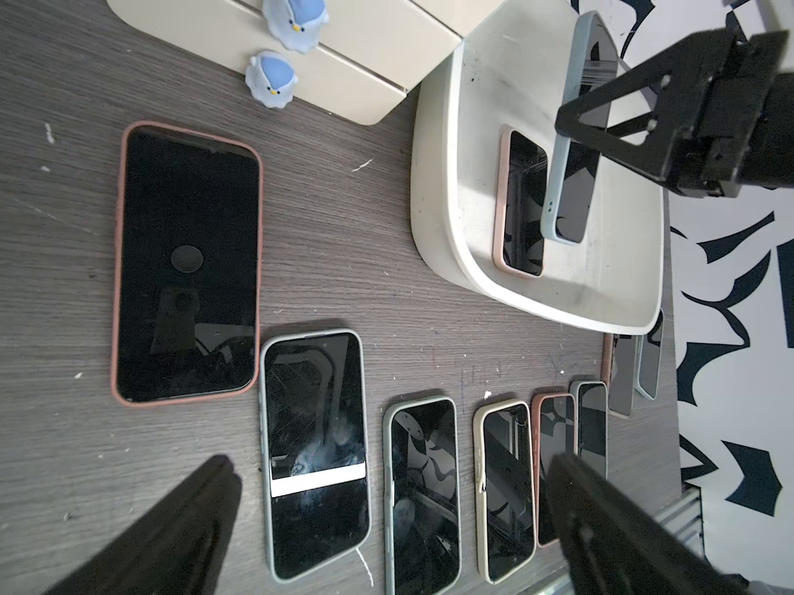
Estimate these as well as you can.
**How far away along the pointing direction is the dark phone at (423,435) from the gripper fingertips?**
137 millimeters

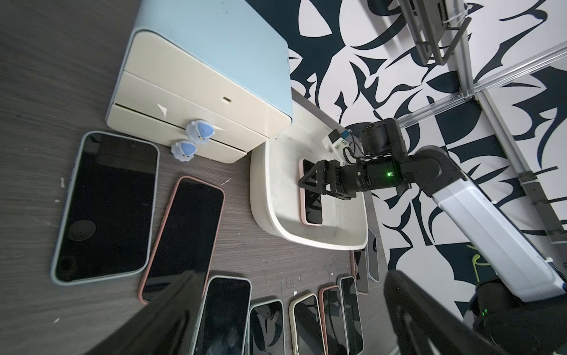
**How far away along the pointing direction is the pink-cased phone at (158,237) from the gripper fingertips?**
124 millimeters

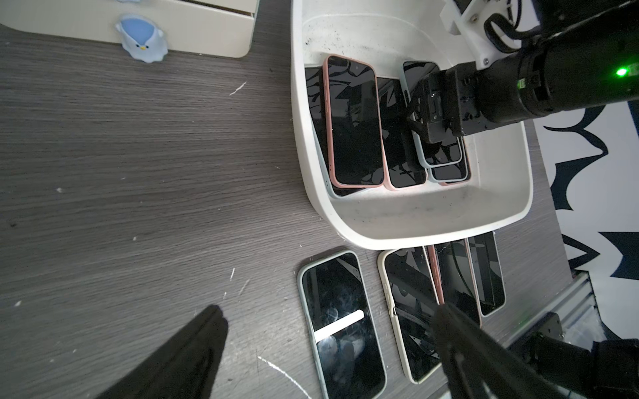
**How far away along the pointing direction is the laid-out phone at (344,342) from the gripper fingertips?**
82 millimeters

